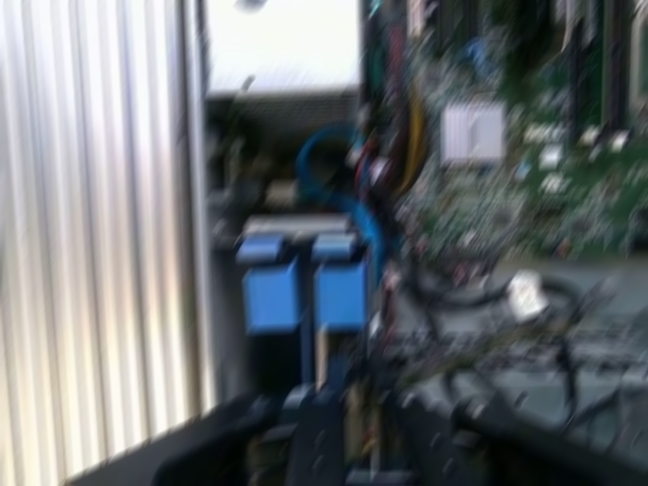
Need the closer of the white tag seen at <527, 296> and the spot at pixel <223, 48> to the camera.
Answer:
spot at pixel <223, 48>
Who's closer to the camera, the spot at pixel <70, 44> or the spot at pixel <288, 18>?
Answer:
spot at pixel <288, 18>
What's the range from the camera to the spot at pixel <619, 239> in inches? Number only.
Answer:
11.7
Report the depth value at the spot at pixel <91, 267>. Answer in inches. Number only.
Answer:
13.3
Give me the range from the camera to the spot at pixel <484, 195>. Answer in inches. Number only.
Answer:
11.7
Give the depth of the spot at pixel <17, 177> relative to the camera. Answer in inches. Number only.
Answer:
13.2
